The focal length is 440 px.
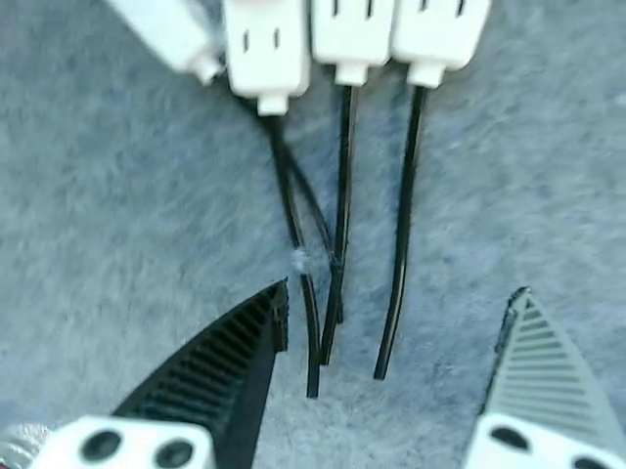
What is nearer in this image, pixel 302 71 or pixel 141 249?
pixel 302 71

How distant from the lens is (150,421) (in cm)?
8.0

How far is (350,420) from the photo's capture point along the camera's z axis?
0.771 feet

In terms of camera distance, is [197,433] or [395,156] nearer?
[197,433]

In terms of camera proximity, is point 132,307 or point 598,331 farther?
point 132,307

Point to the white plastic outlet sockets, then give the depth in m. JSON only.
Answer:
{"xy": [342, 40], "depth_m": 0.169}

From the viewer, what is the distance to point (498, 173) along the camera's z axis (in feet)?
0.61

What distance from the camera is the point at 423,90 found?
180 millimetres

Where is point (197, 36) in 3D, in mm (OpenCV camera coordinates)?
(-46, -81, 180)

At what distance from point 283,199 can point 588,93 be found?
0.13 m

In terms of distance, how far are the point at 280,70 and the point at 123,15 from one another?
70mm

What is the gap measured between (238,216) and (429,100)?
10.6cm

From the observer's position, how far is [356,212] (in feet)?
0.68

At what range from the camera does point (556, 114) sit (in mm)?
173

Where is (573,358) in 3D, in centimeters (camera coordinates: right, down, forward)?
(5.6, 2.6, 9.4)

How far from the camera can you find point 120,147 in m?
0.23

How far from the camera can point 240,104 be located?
0.686 ft

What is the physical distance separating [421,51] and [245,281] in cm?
13.7
